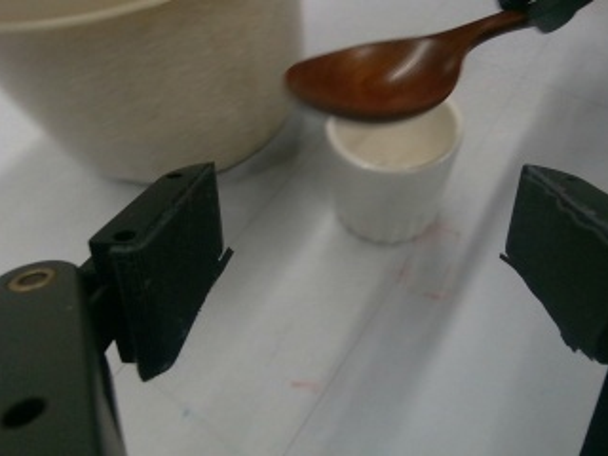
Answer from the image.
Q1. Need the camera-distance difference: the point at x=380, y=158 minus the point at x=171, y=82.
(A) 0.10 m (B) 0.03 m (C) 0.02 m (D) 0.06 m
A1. (D) 0.06 m

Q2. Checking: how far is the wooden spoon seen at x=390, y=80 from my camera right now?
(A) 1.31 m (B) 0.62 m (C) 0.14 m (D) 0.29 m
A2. (C) 0.14 m

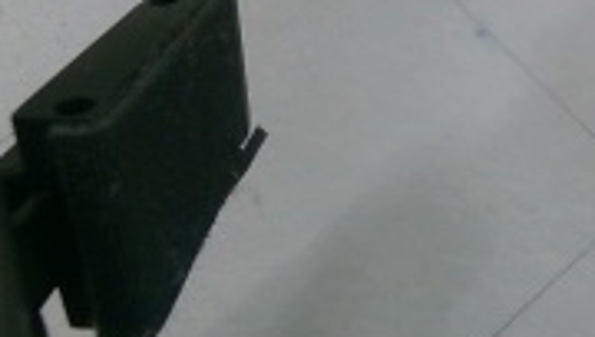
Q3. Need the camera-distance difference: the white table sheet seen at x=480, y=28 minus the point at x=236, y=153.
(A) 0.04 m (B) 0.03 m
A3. (A) 0.04 m

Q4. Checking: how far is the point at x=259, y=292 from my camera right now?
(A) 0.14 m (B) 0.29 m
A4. (A) 0.14 m

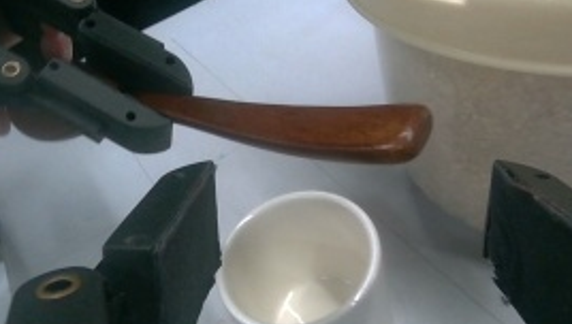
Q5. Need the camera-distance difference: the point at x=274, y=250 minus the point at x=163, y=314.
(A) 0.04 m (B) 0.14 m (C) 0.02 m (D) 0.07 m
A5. (B) 0.14 m

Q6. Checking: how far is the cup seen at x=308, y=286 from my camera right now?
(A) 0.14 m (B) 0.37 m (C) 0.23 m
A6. (C) 0.23 m

